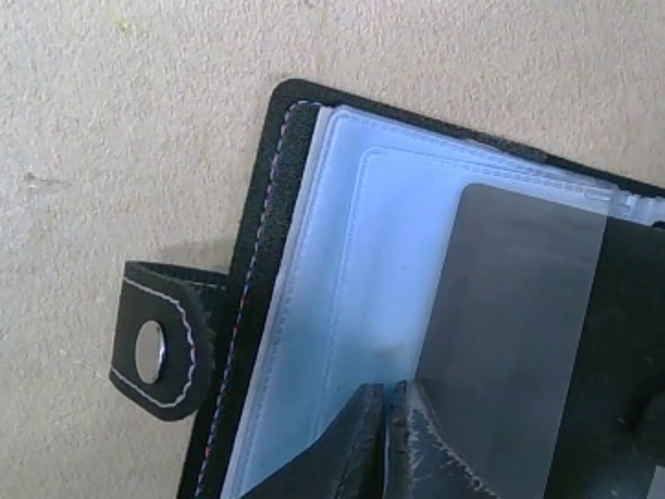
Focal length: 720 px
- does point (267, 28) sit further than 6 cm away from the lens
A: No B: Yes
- B
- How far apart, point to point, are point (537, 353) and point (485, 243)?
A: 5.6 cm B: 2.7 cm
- B
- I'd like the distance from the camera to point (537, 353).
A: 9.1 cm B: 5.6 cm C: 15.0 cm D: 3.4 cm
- C
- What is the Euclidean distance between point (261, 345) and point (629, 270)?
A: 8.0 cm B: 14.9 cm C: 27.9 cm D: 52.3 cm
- A
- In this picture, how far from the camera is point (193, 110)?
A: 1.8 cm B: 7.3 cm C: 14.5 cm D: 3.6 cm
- C
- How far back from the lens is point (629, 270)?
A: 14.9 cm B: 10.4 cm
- A
